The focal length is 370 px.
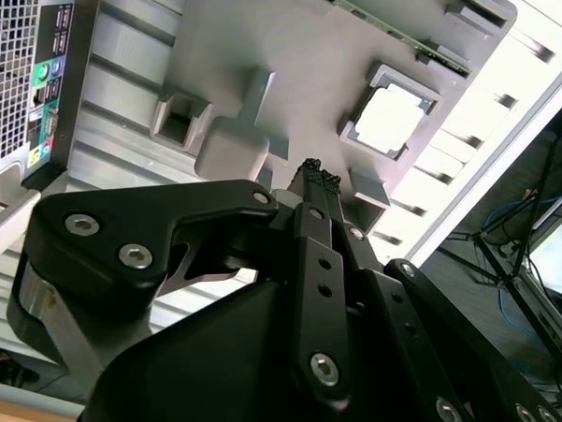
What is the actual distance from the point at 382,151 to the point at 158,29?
197 mm

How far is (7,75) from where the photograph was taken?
0.721ft

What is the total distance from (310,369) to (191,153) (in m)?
0.291

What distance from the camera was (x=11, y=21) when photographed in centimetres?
20.4

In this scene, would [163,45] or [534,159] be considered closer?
[163,45]

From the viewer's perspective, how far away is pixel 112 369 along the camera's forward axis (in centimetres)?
5.6

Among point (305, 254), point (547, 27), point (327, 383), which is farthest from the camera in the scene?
point (547, 27)

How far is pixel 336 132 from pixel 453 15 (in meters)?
0.117

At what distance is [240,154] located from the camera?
0.172m

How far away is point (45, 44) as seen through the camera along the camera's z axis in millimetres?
243

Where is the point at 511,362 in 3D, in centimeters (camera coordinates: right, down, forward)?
(111.0, 72.8, 174.6)

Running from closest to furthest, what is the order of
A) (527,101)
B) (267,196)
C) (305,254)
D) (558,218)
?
(305,254) → (267,196) → (527,101) → (558,218)

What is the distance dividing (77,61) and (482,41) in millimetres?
300

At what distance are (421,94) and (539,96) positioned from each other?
10.4 cm

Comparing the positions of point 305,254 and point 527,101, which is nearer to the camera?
point 305,254

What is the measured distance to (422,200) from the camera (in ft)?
1.150

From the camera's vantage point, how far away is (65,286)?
0.071m

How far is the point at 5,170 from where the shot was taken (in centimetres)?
25.8

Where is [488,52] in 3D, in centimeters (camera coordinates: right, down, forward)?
(15.5, -11.8, 27.3)

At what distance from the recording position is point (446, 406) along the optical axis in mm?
66

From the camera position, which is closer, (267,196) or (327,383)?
(327,383)

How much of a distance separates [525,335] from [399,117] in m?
1.806

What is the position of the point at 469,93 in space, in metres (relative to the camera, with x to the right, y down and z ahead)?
(0.152, -0.095, 0.295)
